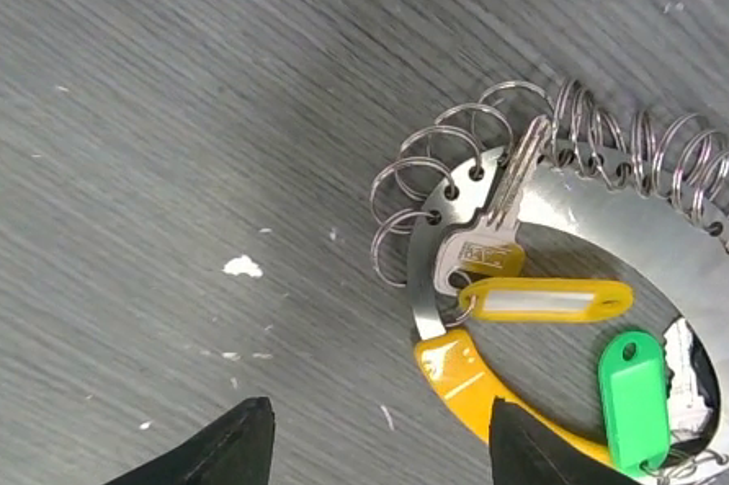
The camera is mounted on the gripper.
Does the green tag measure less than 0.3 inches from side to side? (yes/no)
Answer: no
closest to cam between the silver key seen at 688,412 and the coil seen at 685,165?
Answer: coil
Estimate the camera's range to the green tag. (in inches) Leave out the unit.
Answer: 7.6
